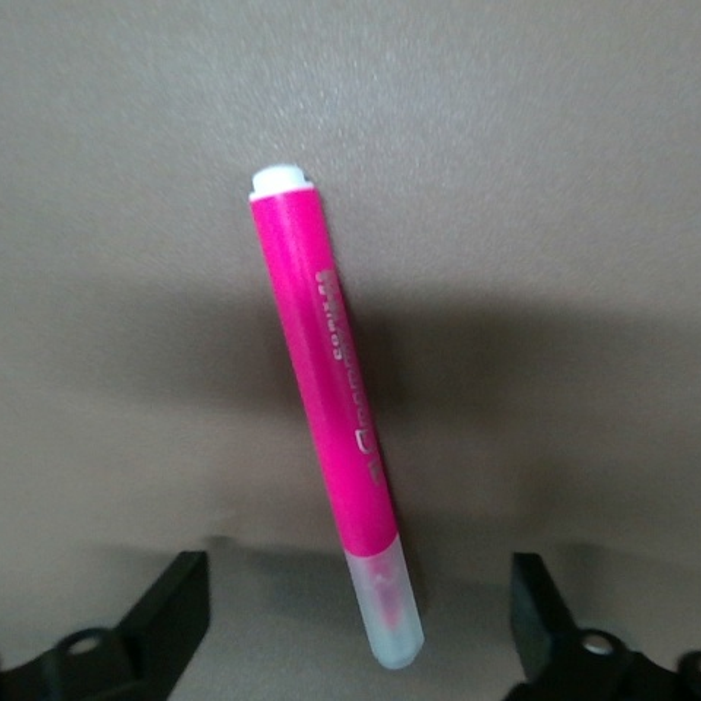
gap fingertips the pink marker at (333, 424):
0.052 metres
